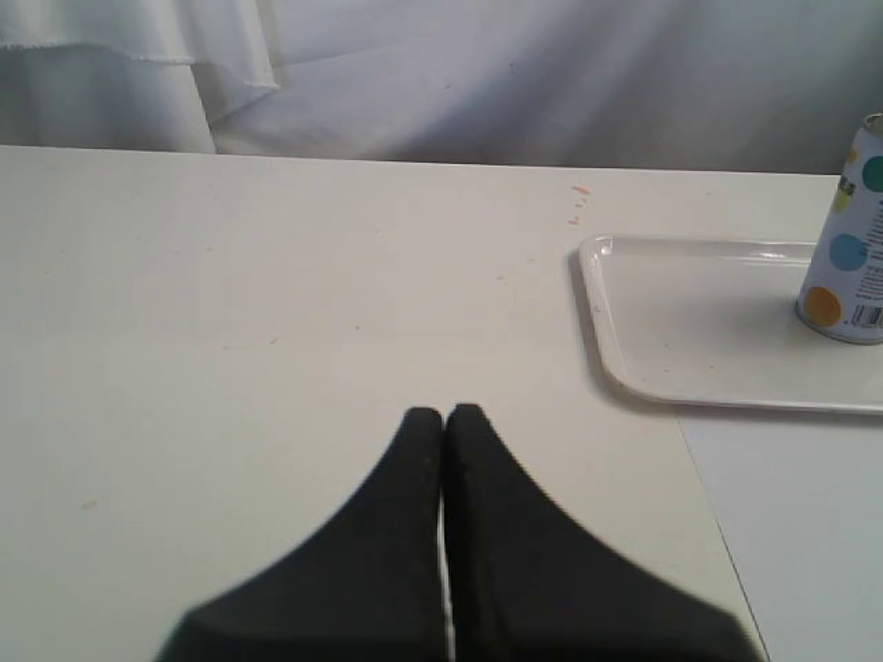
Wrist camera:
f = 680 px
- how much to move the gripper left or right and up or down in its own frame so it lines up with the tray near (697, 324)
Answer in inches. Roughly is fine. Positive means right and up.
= (7, -4)
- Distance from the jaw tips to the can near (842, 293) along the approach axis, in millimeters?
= 318
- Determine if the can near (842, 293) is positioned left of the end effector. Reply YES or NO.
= NO.
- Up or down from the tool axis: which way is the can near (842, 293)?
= down
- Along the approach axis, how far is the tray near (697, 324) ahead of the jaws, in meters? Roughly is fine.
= 0.33
